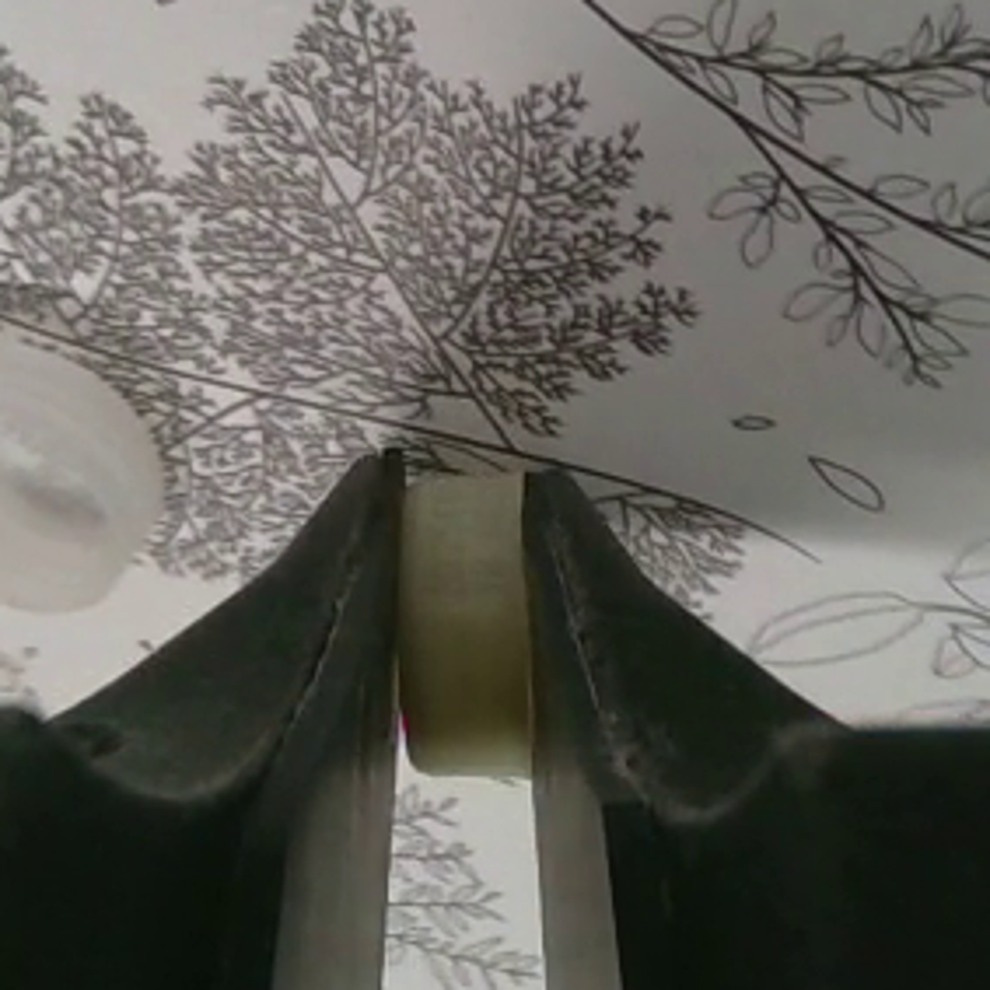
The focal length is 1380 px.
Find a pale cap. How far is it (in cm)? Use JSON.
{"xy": [470, 617], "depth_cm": 13.5}
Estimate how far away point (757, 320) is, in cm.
13.0
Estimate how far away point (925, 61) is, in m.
0.112
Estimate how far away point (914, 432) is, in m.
0.131
